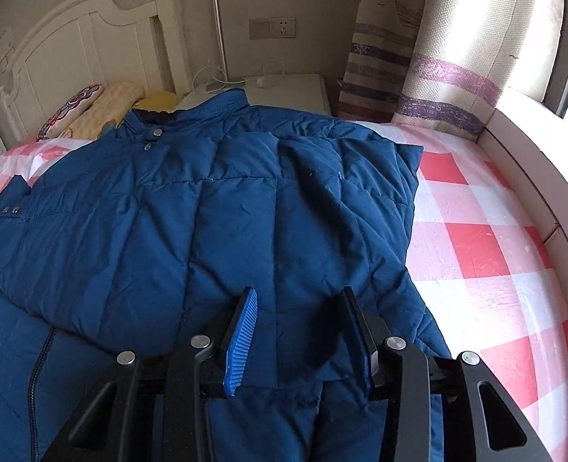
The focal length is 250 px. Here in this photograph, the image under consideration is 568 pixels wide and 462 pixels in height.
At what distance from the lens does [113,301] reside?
0.123 m

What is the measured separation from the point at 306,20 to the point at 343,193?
0.892 meters

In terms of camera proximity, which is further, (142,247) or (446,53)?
(446,53)

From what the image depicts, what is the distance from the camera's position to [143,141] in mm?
253

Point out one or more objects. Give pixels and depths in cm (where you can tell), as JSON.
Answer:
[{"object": "large blue quilted jacket", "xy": [172, 216], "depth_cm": 15.0}, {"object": "zipper", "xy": [38, 372]}, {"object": "pink-and-white checked sheet", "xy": [479, 249], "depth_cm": 16.5}, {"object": "striped curtain", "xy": [438, 63], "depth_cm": 20.2}, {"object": "collar", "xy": [213, 105], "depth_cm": 25.7}, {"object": "white nightstand", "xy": [291, 88], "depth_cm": 72.1}]

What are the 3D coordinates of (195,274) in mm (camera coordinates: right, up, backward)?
(-48, -23, -129)

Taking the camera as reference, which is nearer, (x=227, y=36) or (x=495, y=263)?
(x=495, y=263)

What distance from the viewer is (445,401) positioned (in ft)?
0.180

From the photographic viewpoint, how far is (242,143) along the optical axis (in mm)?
188

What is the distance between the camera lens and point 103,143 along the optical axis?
265mm

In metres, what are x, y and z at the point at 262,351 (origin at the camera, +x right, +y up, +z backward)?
(-0.010, -0.055, -0.106)

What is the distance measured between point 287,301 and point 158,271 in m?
0.074

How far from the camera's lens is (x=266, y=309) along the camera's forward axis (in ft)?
0.390

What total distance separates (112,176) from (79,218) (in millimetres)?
49

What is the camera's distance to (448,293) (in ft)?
0.481

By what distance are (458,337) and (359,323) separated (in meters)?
0.103

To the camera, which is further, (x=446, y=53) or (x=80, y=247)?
(x=446, y=53)

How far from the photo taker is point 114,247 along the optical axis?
0.141 meters
